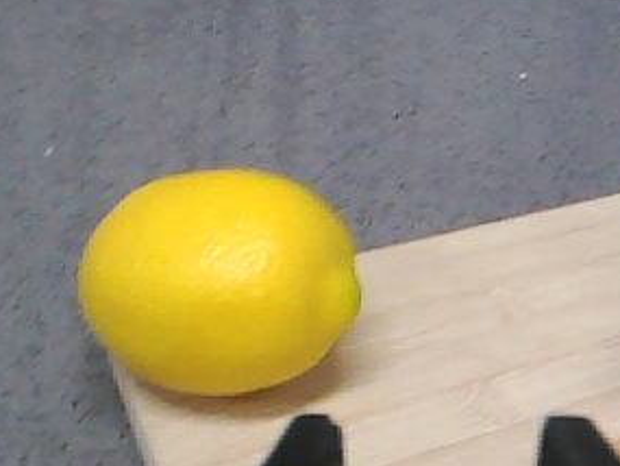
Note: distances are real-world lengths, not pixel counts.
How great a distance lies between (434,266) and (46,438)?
0.144 m

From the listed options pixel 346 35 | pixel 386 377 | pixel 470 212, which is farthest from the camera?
pixel 346 35

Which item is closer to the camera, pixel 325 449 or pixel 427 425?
pixel 325 449

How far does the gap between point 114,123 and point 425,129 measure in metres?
0.147

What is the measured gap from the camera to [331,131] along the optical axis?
51.6cm

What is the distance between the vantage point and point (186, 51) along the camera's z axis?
581 mm

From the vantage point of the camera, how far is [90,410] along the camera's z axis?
36.3cm

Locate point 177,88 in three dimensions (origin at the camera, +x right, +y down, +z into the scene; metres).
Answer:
(-0.066, -0.073, 0.548)

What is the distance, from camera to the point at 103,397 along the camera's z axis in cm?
36.9

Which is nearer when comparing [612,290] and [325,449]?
[325,449]

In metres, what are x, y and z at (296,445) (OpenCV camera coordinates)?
(-0.001, 0.020, 0.105)

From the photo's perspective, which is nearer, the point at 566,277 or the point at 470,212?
the point at 566,277

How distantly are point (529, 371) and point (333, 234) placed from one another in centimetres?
8.8

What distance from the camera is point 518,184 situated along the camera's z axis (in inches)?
18.97

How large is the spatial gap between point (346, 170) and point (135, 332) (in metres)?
0.190

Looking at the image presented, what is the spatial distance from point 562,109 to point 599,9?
13.8cm

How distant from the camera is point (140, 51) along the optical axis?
22.81 inches

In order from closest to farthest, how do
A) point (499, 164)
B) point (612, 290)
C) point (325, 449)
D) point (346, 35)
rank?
point (325, 449), point (612, 290), point (499, 164), point (346, 35)

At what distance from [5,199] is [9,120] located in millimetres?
65

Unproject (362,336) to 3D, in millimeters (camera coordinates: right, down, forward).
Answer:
(18, 35, 367)

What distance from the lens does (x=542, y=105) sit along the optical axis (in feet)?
1.790

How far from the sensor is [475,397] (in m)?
0.343

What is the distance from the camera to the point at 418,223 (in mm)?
455
